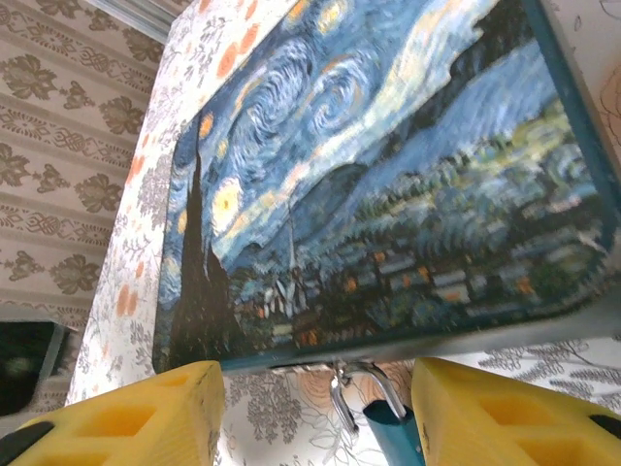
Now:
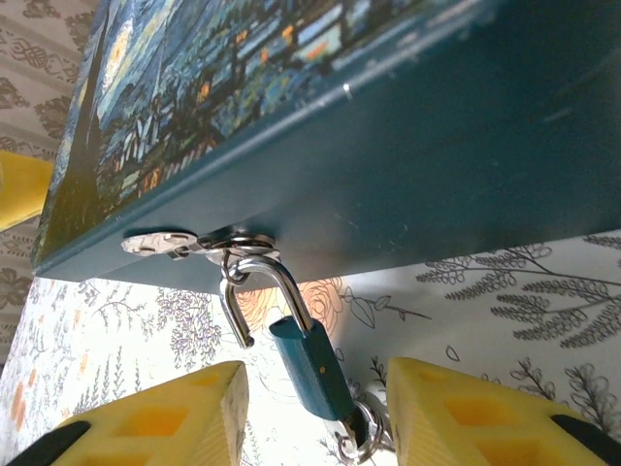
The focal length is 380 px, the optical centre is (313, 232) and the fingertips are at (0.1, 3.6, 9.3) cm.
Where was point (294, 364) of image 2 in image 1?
[394, 447]
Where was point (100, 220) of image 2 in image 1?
[252, 354]
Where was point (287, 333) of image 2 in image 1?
[383, 418]
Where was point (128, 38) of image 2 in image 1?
[238, 196]
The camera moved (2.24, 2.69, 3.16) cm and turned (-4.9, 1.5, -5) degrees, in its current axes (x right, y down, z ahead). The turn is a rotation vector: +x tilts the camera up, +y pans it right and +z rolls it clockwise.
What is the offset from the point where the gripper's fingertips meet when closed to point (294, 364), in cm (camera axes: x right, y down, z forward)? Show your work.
In image 1: (394, 447)
Lens distortion: small
With the camera's turn undone = (394, 447) rotated by (4.9, -1.5, 5) degrees = (364, 411)
Disparity in x = 364 − 294 = 70 px
Pixels from centre = 364 − 313 = 51 px
Depth = (focal length × move right − pixels from centre × move ahead) / disparity = (380 × 2.24 − 51 × 3.16) / 70 = (851.2 − 161.16) / 70 = 690.04 / 70 = 9.9 cm
Right of the camera = (x − centre x) × depth / focal length = (294 − 313) × 9.9 / 380 = -0.5 cm
Down from the camera = (y − centre y) × depth / focal length = (364 − 232) × 9.9 / 380 = 3.4 cm
Offset = (right, down, depth) − fingertips = (-0.5, 3.4, 9.9) − (0.1, 3.6, 9.3) = (-0.6, -0.2, 0.6) cm
Between the fingers? maybe
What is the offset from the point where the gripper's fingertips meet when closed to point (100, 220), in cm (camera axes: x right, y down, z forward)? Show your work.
In image 1: (252, 354)
Lens distortion: small
With the camera's turn undone = (252, 354) rotated by (4.9, -1.5, 5) degrees = (234, 314)
Disparity in x = 234 − 100 = 134 px
Pixels from centre = 234 − 313 = -79 px
Depth = (focal length × move right − pixels from centre × move ahead) / disparity = (380 × 2.24 − (-79) × 3.16) / 134 = (851.2 − (-249.64)) / 134 = 1100.84 / 134 = 8.2 cm
Right of the camera = (x − centre x) × depth / focal length = (100 − 313) × 8.2 / 380 = -4.6 cm
Down from the camera = (y − centre y) × depth / focal length = (220 − 232) × 8.2 / 380 = -0.3 cm
Offset = (right, down, depth) − fingertips = (-4.6, -0.3, 8.2) − (0.1, 3.6, 9.3) = (-4.7, -3.9, -1.1) cm
Between the fingers? no
